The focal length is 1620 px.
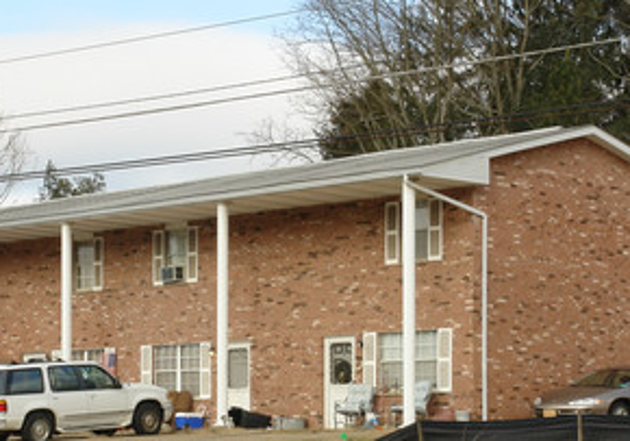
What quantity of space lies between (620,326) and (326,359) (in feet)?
22.4

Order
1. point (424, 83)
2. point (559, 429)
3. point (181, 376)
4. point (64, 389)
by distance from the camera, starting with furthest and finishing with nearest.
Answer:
point (424, 83)
point (181, 376)
point (64, 389)
point (559, 429)

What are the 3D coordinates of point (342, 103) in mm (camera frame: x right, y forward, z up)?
(985, 59979, 4286)

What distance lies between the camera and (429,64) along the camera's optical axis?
2330 inches

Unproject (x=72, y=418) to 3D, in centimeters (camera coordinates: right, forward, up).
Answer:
(-516, 3425, -420)

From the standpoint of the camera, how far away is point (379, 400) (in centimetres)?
3568

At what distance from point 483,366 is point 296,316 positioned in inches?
213

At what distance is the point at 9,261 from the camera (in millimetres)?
45765

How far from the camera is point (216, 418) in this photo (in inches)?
1536

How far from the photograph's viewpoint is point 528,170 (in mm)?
36715

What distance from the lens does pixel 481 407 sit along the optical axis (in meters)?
34.3

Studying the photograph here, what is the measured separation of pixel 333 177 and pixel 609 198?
6.82m

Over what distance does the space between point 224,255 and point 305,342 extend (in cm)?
293

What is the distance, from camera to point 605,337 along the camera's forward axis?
37424 mm

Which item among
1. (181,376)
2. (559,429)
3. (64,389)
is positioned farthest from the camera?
(181,376)

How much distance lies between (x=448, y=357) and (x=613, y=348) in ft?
15.7

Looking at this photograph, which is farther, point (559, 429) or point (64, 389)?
point (64, 389)

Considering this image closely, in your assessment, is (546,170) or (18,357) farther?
(18,357)

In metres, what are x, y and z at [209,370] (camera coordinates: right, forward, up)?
(-2.58, 39.69, -3.68)

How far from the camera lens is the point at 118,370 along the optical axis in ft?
139

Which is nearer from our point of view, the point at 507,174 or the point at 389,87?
the point at 507,174

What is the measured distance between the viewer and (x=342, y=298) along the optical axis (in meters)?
37.2

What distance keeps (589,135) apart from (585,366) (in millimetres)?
5298
